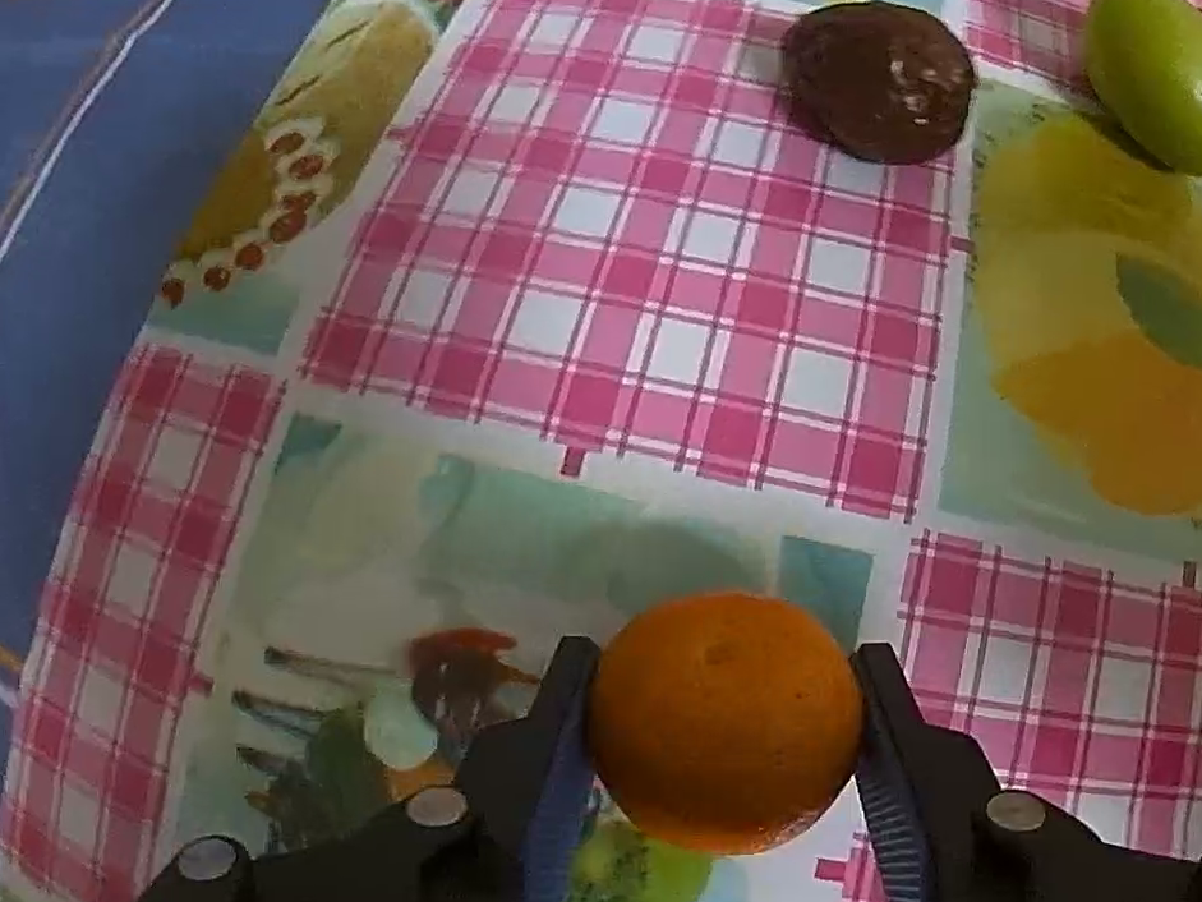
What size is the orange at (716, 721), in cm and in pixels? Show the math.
Physical size: about 3.7 cm
Edge pixels: (589, 696), (859, 750)
Size in pixels = sqrt((859 - 589)^2 + (750 - 696)^2) = 275 px
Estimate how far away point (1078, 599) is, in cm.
13.4
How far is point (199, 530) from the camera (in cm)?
12.8
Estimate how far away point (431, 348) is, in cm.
14.2
